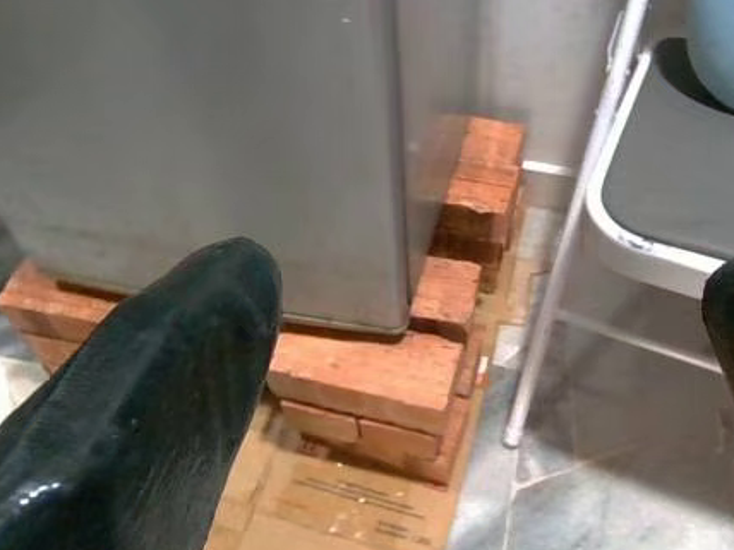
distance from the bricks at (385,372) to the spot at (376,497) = 19.4cm.
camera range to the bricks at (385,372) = 76.7cm.
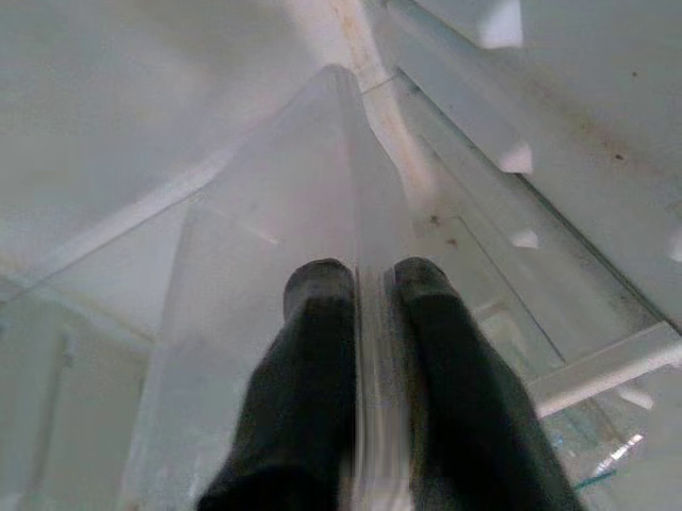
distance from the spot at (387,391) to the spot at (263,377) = 2.0cm.
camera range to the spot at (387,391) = 6.9cm.
